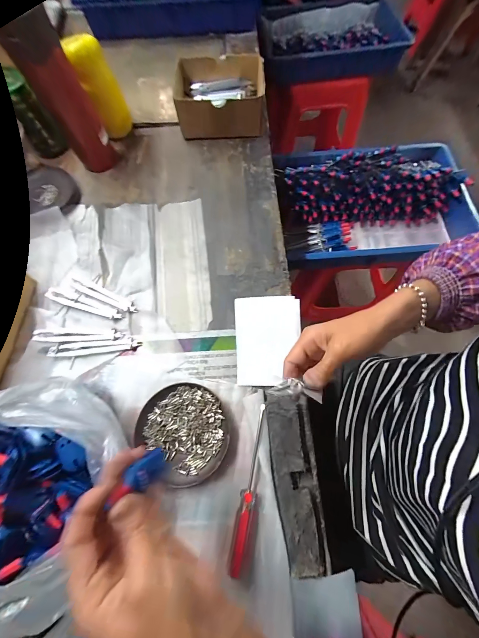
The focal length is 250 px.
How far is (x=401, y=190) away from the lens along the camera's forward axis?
531mm

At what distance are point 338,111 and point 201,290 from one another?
0.925 meters

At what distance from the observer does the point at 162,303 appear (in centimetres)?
39.0

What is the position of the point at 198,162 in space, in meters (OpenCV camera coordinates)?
(-0.075, -0.290, 0.468)

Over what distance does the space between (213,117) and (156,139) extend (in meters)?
0.118

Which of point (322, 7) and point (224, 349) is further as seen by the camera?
point (322, 7)

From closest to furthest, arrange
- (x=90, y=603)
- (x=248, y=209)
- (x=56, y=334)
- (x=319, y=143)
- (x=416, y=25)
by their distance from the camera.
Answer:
(x=90, y=603), (x=56, y=334), (x=248, y=209), (x=319, y=143), (x=416, y=25)

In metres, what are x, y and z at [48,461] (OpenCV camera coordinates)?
(-0.189, 0.141, 0.250)

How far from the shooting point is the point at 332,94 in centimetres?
79.8

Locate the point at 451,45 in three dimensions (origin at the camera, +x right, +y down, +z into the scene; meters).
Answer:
(1.059, -1.364, 1.255)

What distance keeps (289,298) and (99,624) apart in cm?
36.0

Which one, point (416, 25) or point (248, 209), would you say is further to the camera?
point (416, 25)

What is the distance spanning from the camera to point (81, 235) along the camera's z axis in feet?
1.412

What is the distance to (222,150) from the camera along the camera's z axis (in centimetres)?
47.5

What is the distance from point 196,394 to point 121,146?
48.8 centimetres

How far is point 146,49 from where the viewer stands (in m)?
0.526

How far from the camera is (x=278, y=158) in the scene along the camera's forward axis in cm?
58.3

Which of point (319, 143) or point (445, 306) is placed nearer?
point (445, 306)

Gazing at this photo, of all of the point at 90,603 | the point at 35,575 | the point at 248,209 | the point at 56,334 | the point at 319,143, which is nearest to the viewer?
the point at 90,603

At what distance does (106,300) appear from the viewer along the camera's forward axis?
390mm

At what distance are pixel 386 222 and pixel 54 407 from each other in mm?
714

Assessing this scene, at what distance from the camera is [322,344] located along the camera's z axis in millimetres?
272

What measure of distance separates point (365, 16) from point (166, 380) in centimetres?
119.8
